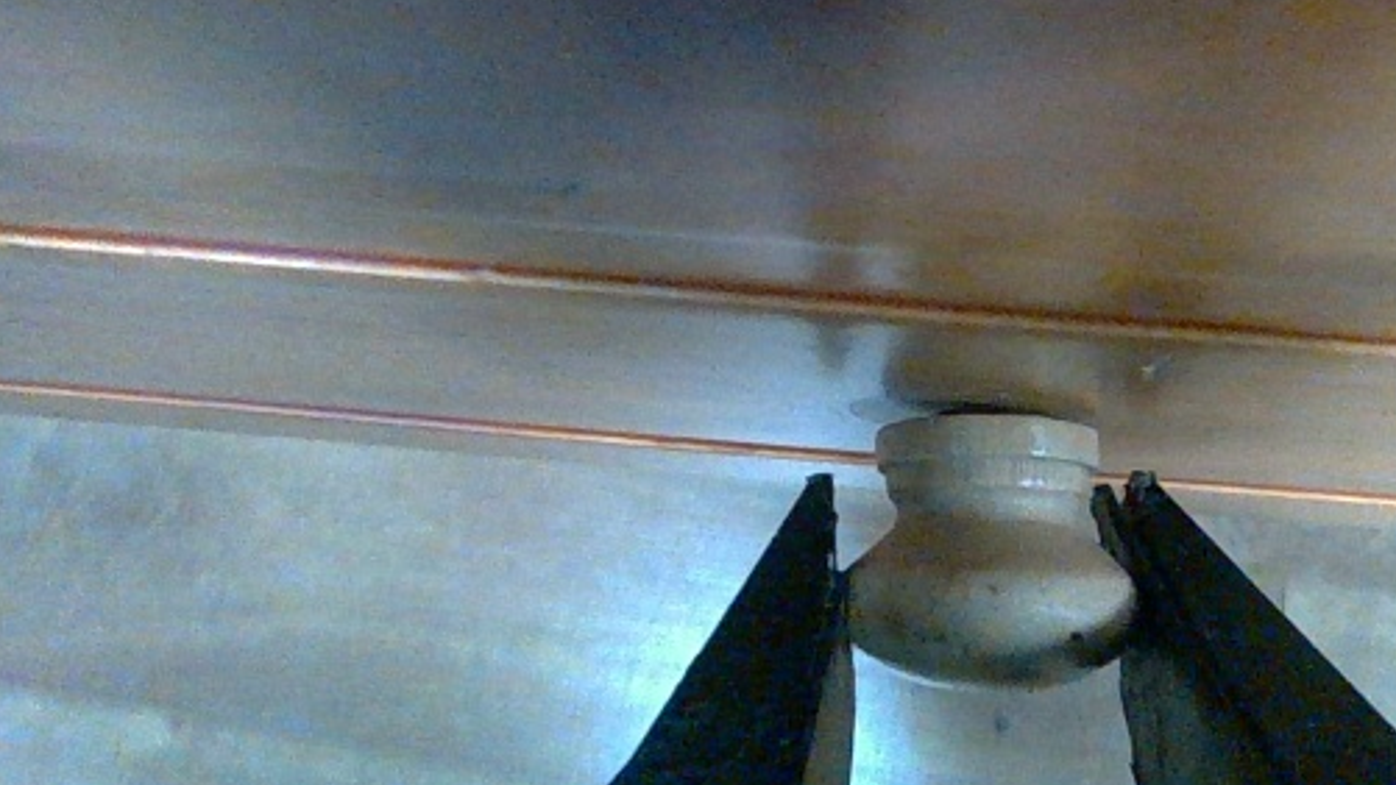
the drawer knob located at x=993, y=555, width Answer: about 1.8 centimeters
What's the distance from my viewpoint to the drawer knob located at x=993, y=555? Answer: about 8.2 centimeters
